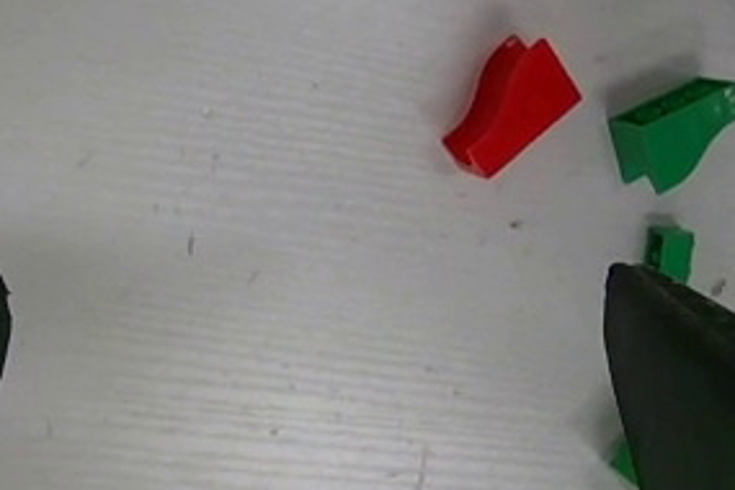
Turning the camera which way, right or left, would fail to move the red plastic brick located at 527,91 toward the centre of the frame?
a: right
b: left
Answer: b
Along the camera's left-right direction, which way would the red plastic brick located at 527,91 have to move to get closer to the green plastic brick located at 658,143: left or right?
a: right
b: left
Answer: a
